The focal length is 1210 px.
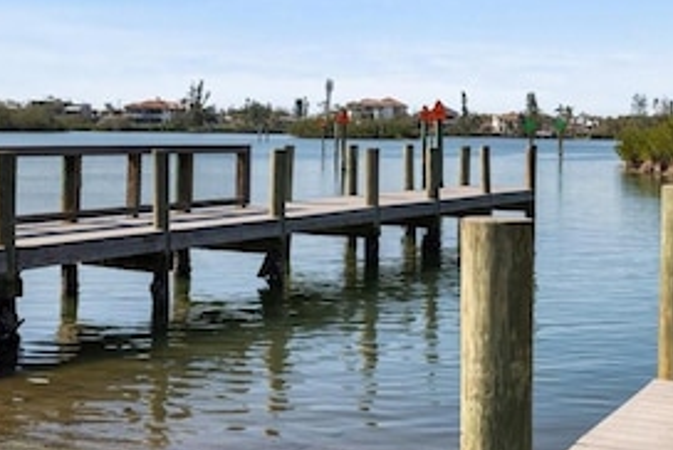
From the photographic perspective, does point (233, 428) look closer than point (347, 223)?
Yes

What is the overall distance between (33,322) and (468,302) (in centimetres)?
1279

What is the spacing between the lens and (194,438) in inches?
403

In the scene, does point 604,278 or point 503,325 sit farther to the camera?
point 604,278

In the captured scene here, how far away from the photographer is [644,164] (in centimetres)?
6952

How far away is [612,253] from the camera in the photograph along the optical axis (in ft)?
86.0

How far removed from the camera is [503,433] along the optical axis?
5.09 metres

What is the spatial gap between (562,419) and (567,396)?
1.05 metres

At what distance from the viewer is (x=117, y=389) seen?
40.9ft

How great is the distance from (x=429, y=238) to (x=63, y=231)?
10.4 metres

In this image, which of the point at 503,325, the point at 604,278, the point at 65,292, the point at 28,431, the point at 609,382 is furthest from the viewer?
the point at 604,278

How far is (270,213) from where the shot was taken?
20.2 meters

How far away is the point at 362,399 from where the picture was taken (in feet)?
39.5

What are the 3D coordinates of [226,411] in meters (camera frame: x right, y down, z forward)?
(-1.03, 1.74, 11.40)

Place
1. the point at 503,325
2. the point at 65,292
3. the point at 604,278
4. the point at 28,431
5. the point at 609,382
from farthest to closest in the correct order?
the point at 604,278 → the point at 65,292 → the point at 609,382 → the point at 28,431 → the point at 503,325

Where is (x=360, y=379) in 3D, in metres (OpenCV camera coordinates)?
(0.25, 1.66, 13.16)

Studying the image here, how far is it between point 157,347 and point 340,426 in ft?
16.0

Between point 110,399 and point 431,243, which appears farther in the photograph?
point 431,243

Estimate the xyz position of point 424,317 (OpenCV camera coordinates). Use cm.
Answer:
(129, 136, 1796)

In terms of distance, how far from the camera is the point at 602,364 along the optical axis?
13.7 m

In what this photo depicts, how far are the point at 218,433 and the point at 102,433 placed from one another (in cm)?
98

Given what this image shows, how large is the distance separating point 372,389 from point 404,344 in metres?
2.92

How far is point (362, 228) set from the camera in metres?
23.0
